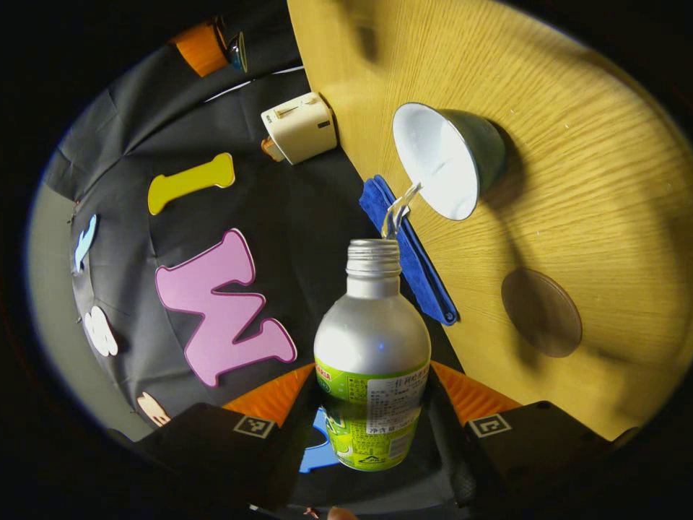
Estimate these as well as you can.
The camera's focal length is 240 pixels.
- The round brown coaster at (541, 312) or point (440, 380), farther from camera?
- The round brown coaster at (541, 312).
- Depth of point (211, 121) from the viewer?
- About 0.434m.
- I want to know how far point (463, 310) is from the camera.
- About 0.361m.
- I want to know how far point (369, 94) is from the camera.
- About 0.253m.
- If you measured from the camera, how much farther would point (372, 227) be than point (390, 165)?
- About 0.182m.
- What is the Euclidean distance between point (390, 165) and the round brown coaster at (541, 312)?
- About 0.325m.
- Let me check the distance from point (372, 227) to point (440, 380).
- About 0.454m.
